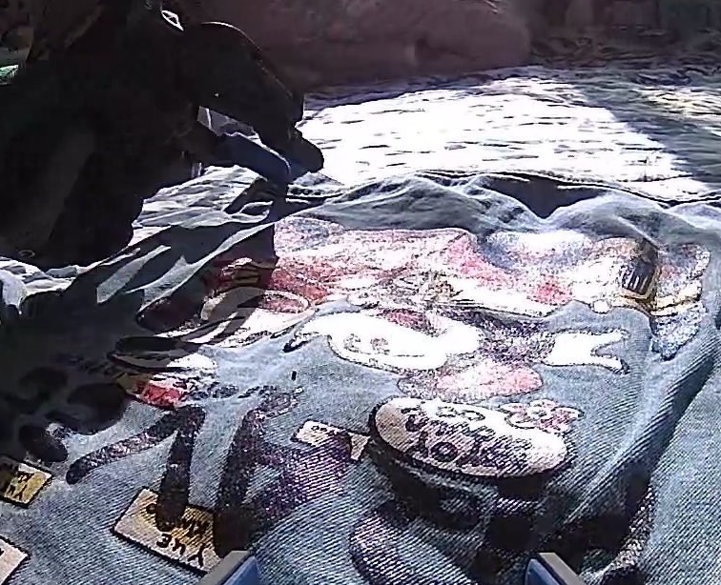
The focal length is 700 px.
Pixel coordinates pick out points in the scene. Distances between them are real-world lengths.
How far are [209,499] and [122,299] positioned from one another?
169mm

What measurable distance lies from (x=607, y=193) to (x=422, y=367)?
0.18 meters

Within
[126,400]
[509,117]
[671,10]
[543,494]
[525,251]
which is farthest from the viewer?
[671,10]

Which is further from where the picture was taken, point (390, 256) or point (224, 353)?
point (390, 256)

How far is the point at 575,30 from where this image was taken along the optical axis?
167.0 cm

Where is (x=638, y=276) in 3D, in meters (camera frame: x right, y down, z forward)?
(0.115, -0.009, 0.281)

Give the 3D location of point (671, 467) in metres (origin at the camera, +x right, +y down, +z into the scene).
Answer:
(0.080, 0.043, 0.165)

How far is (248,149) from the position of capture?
0.40 m

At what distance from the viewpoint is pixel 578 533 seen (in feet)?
0.50

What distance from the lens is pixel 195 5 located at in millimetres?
1945

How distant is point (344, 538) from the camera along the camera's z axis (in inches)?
6.25

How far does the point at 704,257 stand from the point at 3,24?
78.37 inches

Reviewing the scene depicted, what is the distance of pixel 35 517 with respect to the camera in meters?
0.18

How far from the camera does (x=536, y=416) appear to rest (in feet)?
0.62

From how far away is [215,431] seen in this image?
199 mm

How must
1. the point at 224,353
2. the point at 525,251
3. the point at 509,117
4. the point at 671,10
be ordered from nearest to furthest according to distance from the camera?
1. the point at 224,353
2. the point at 525,251
3. the point at 509,117
4. the point at 671,10

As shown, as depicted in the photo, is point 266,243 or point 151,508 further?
point 266,243

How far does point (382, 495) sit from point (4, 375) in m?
0.18

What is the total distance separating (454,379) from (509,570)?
0.08m

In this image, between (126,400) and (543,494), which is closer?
(543,494)

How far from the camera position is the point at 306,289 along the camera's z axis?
1.016 ft

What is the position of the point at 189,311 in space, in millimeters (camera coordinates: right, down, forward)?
(-74, 7, 302)

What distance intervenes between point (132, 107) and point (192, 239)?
0.10 metres
